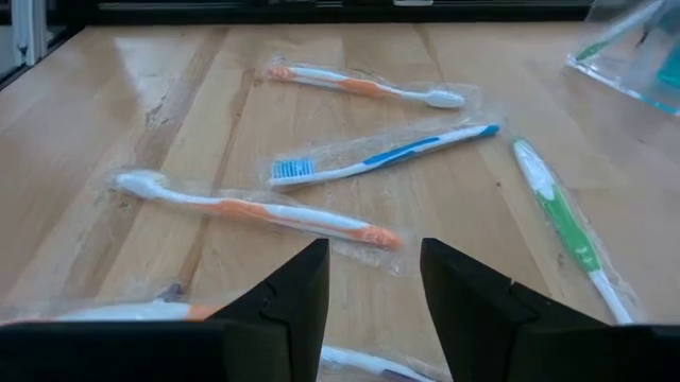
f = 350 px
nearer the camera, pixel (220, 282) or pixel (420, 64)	pixel (220, 282)
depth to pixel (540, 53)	37.7 cm
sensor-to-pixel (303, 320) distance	6.8 cm
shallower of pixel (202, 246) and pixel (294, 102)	pixel (202, 246)
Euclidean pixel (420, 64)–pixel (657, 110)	21.2 cm
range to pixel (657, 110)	29.6 cm
